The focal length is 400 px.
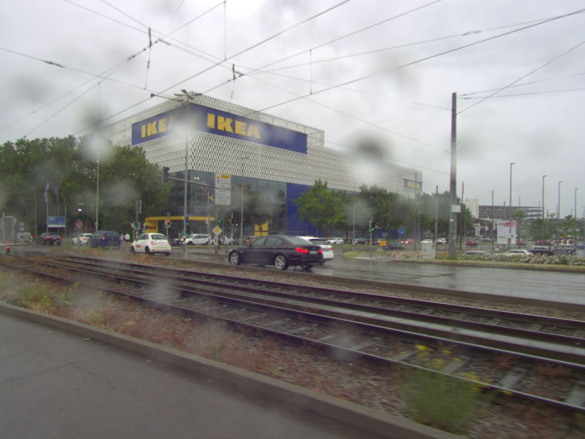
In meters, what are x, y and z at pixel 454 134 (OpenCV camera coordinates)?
(11.61, -5.97, 30.02)

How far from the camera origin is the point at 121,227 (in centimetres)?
6608

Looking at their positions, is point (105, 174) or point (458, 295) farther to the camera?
point (105, 174)

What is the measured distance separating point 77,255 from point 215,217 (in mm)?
49311

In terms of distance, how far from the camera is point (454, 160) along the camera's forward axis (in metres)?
29.9

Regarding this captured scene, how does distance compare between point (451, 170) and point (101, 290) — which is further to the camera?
point (451, 170)

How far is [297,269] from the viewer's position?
15845 millimetres

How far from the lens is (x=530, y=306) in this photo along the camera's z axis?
30.6 ft

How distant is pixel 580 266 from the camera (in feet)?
83.1

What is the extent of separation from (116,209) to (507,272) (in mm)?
58106

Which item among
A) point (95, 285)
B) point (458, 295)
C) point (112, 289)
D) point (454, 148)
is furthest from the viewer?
point (454, 148)

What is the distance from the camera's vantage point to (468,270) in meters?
25.0

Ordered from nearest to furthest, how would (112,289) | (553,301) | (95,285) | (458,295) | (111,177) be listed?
(553,301) < (458,295) < (112,289) < (95,285) < (111,177)

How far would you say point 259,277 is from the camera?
1477 cm

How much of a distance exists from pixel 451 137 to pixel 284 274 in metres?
20.9

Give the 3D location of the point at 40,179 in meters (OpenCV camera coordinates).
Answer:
(-49.05, -7.62, 73.01)

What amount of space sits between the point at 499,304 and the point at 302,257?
7.42 metres

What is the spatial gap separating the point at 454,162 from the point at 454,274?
7.82 metres

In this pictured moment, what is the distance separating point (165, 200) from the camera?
235ft

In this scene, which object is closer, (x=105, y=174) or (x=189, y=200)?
(x=189, y=200)

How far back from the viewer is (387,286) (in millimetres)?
11769

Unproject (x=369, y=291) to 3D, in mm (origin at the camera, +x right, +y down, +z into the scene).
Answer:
(2200, 2029, 11810)

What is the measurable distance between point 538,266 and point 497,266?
6.47 ft
